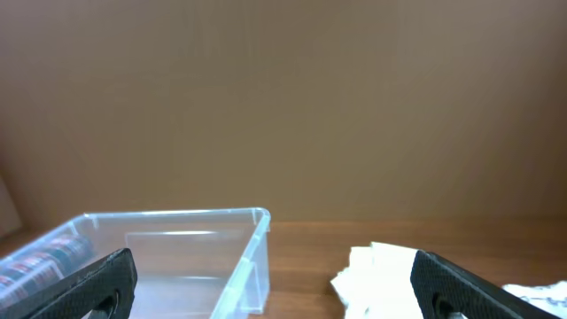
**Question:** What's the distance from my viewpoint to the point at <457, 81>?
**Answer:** 51.8 centimeters.

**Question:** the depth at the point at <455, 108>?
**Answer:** 53.5 centimeters.

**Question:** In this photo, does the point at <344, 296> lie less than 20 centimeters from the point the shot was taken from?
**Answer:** No.

